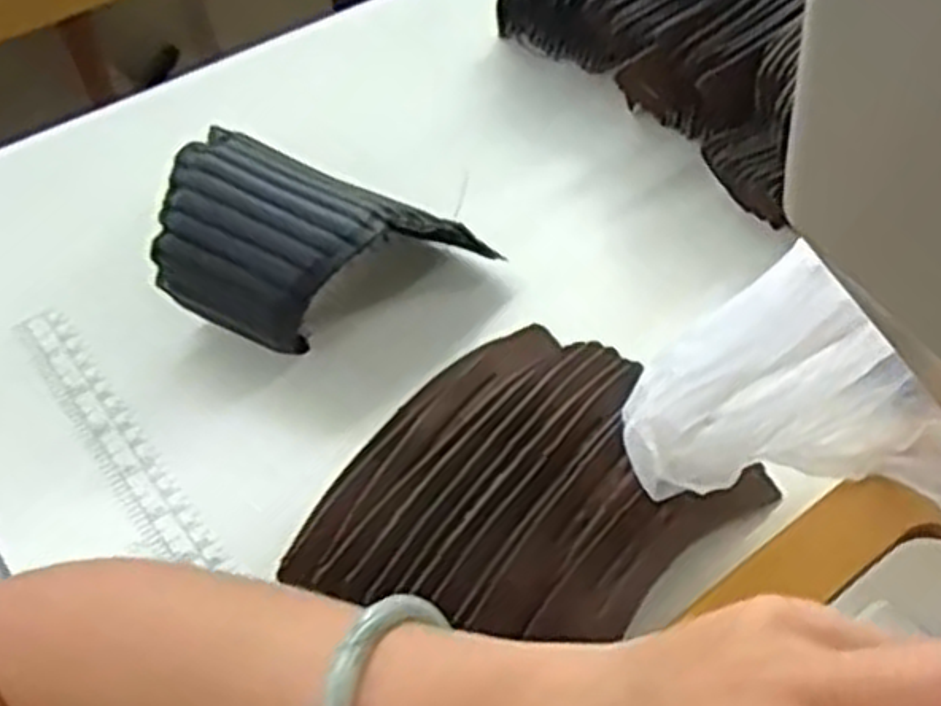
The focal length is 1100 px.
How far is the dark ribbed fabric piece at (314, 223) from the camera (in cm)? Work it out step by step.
Edge pixels: (204, 138), (499, 259)
Actual size ~ 13.9 cm
Apparent size = sqrt((499 - 204)**2 + (259 - 138)**2) = 319 px
Distance = focal length * actual size / apparent size = 1100 * 13.9 / 319 = 47.9 cm
